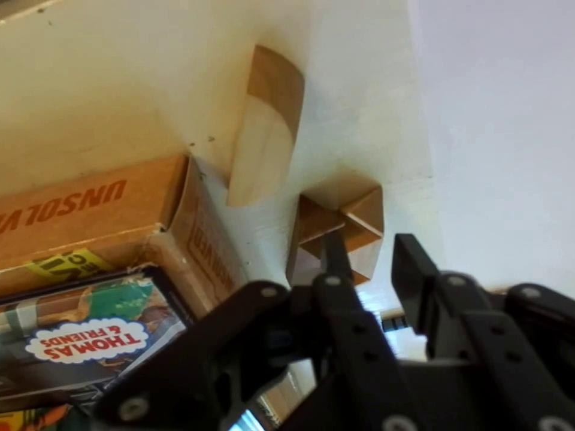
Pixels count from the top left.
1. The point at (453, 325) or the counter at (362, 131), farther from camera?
The counter at (362, 131).
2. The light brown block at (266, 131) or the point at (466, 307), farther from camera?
The light brown block at (266, 131).
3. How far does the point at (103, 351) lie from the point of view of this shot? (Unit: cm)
20.0 cm.
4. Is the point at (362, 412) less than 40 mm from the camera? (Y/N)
N.
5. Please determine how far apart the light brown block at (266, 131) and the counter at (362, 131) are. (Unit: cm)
4.9 cm.
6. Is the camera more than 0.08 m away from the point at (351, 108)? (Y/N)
Y.
